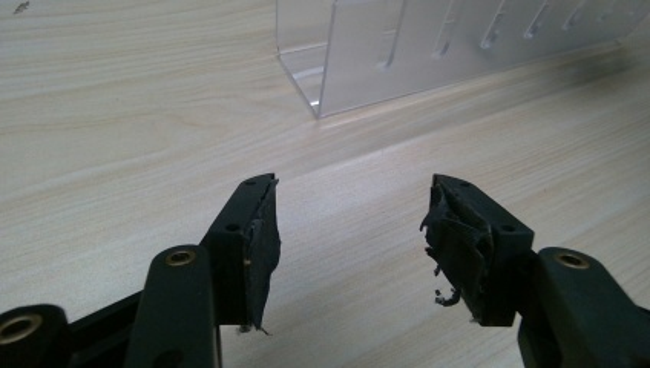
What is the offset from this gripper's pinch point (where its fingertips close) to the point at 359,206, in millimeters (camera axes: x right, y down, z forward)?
(8, 4, 54)

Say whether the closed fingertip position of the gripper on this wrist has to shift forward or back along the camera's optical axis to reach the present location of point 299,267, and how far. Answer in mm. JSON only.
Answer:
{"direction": "forward", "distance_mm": 33}

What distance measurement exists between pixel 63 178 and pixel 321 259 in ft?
0.42

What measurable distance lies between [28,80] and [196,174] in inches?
4.76

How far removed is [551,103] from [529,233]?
0.21 m

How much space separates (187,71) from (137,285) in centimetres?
13.5

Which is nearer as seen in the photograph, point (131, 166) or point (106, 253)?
point (106, 253)

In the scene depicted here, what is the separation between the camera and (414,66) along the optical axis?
0.19 meters

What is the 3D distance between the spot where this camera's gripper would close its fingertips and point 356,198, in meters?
0.06

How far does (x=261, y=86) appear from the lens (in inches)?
8.20

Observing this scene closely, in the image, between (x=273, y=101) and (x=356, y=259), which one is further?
(x=273, y=101)

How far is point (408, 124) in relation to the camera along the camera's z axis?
20.4cm

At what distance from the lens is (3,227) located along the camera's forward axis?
14.1cm

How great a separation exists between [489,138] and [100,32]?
263 millimetres

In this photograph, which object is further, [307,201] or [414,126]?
[414,126]

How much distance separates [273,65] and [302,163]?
8.4 centimetres

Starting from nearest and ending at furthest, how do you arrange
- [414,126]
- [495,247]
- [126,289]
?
[495,247]
[126,289]
[414,126]

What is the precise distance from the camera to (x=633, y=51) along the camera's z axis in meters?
0.28

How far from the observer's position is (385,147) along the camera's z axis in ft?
0.63

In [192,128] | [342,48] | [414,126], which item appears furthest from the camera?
[414,126]

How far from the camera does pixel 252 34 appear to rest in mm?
238

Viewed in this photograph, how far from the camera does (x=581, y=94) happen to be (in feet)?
0.80

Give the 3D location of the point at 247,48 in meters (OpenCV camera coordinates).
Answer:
(-0.054, -0.094, 0.229)

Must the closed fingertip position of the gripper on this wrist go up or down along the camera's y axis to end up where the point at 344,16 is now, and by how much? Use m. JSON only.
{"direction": "up", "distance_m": 0.081}

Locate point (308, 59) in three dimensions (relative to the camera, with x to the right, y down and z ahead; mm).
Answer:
(-11, -84, 224)

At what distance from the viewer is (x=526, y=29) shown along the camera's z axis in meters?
0.21

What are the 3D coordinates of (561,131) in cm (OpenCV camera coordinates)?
(15.7, -3.5, 21.9)
